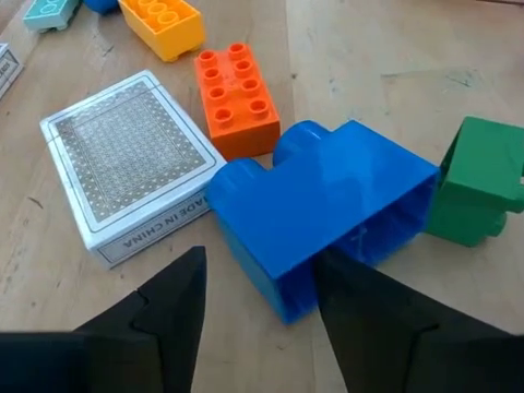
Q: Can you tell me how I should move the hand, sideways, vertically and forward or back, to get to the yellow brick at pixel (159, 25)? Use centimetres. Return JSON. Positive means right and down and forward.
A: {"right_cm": -5.3, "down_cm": -8.1, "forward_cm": 15.5}
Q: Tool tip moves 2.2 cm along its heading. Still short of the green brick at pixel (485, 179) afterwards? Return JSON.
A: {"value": false}
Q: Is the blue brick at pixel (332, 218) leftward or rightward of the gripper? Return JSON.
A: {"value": "right"}
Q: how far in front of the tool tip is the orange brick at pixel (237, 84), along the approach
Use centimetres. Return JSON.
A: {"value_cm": 8.6}
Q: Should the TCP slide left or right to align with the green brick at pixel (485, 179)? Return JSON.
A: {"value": "right"}
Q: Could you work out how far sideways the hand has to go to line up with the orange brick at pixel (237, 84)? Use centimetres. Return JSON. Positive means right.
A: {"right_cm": -0.4}
